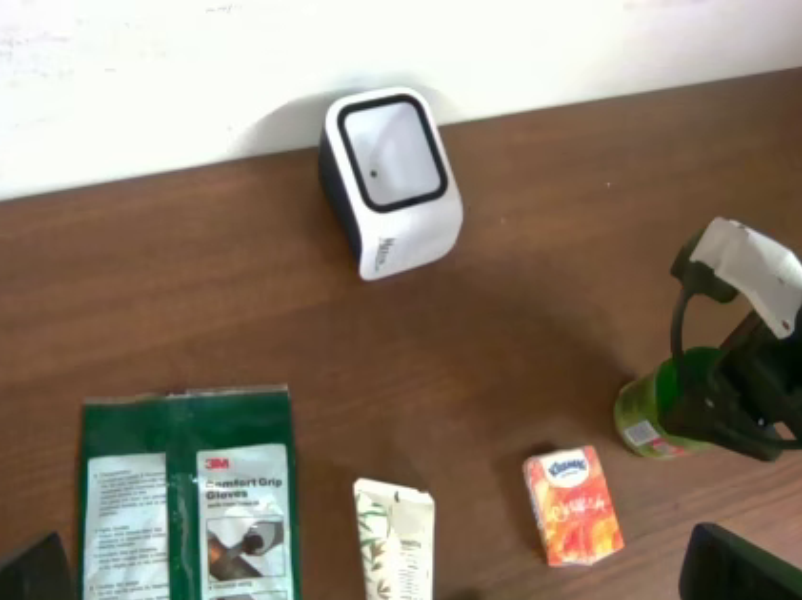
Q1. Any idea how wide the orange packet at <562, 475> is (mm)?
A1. approximately 58 mm

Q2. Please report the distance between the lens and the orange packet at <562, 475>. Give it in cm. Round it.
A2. approximately 45 cm

